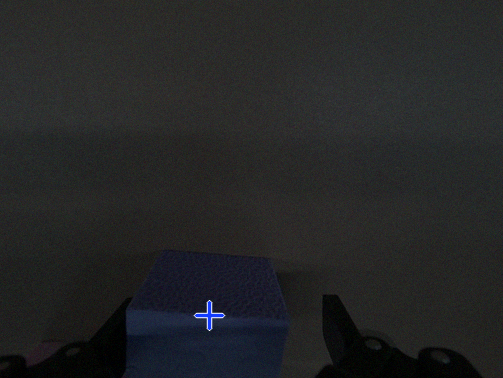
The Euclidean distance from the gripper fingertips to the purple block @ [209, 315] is 5 centimeters.
